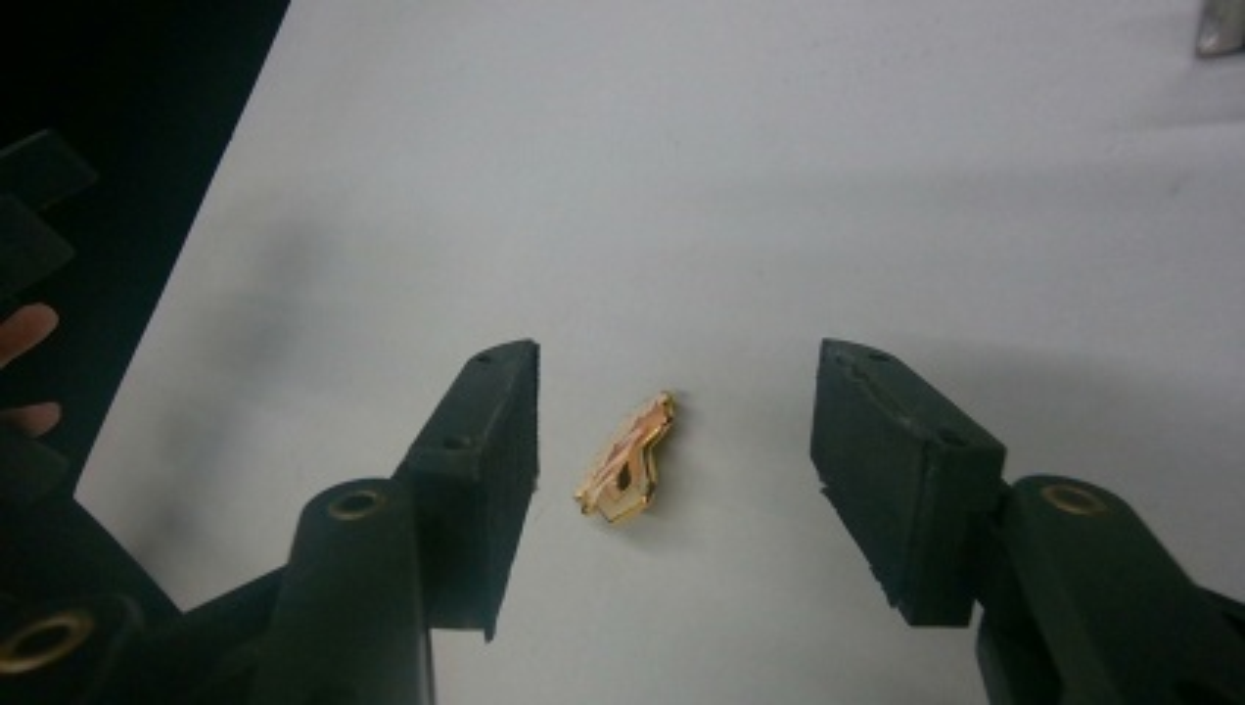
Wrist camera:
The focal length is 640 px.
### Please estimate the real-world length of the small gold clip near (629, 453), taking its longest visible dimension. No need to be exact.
About 3 cm, I think.

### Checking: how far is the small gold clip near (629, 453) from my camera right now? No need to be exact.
Roughly 16 cm.

